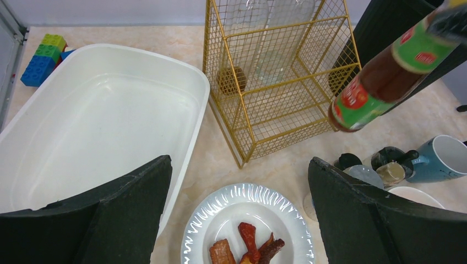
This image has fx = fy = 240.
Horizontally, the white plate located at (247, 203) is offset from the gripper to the right.
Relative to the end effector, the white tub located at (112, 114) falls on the left.
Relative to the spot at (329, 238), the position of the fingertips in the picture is higher.
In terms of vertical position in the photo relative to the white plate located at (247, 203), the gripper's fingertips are further up.
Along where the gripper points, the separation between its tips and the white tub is 25.5 cm.
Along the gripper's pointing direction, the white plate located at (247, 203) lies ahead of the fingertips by 8.9 cm.
